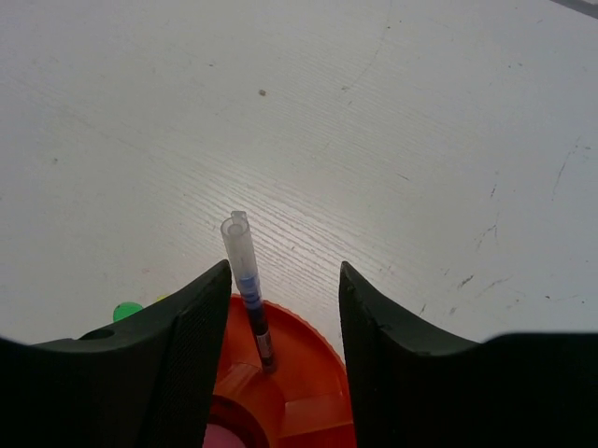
From where this photo was taken, how far away is the spot at pixel (243, 100)? Roughly is fine.
0.32 meters
What's the depth of the spot at pixel (529, 69) in this frame? Roughly is fine.
0.33 meters
Where along the depth axis is the spot at pixel (310, 389), counting from the camera? Roughly is fine.
0.19 meters
